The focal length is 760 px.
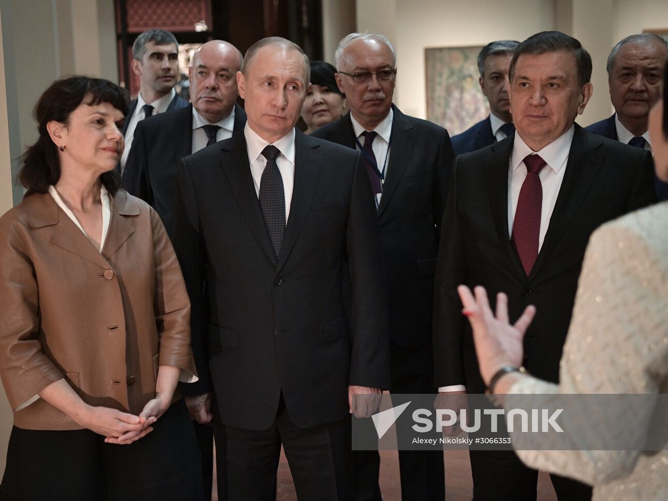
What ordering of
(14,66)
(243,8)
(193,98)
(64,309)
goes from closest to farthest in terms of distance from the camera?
(64,309) < (14,66) < (193,98) < (243,8)

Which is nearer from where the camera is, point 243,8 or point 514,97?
point 514,97

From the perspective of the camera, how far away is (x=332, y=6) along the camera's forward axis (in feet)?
25.0

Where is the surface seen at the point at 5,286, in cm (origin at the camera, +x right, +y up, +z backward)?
(-96, -11, -222)

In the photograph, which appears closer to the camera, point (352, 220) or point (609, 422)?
point (609, 422)

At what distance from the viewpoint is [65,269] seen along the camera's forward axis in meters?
2.29

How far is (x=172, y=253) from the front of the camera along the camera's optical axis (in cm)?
253

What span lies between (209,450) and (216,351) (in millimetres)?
958

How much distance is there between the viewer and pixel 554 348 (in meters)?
2.45

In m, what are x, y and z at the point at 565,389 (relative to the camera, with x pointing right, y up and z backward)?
(0.38, -0.23, -1.26)

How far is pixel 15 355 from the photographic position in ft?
7.25

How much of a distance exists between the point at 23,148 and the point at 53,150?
175cm

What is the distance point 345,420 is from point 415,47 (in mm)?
6963

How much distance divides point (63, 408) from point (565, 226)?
164 cm

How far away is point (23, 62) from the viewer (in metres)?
4.97

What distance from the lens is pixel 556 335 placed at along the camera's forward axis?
2.45 metres

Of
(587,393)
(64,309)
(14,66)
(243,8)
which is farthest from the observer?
(243,8)

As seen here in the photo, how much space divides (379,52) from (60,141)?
1677mm

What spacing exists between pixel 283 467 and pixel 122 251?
245 cm

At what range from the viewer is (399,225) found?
327cm

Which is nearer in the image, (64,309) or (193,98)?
(64,309)

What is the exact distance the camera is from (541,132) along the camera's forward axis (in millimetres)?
2578

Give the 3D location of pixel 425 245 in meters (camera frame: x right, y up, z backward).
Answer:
(0.40, 0.02, -3.31)
